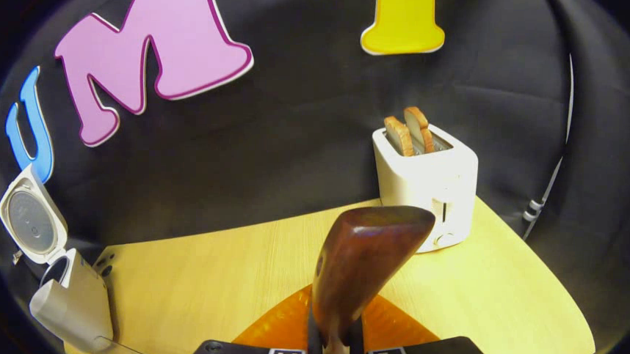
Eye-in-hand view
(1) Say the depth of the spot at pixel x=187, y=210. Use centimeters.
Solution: 45.2 centimeters.
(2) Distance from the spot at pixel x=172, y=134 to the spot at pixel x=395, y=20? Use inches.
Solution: 15.9 inches.
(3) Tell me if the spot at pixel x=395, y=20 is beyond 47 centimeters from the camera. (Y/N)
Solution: N.
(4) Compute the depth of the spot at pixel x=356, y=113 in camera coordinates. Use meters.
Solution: 0.382 meters.
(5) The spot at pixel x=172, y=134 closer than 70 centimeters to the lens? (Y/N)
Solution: Y.
